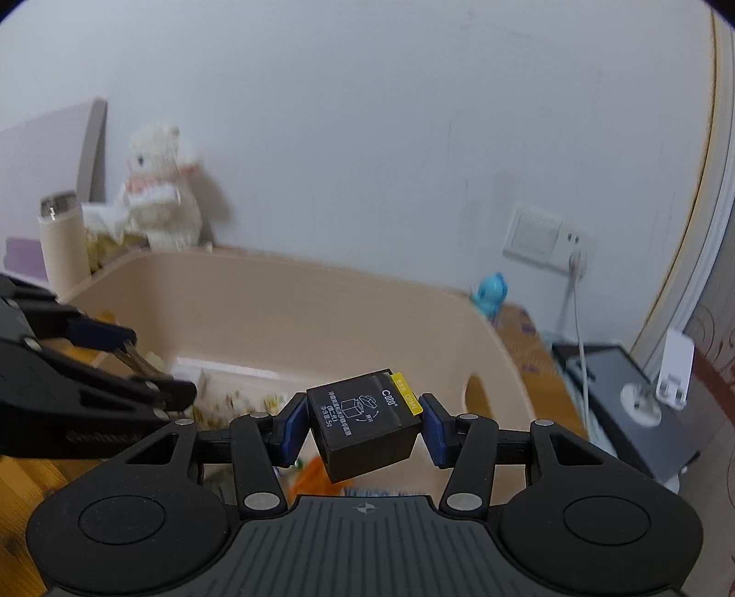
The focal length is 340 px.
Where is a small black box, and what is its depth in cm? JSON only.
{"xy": [364, 424], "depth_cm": 11.9}
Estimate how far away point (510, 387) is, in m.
0.198
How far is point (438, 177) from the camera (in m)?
0.495
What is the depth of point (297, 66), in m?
0.414
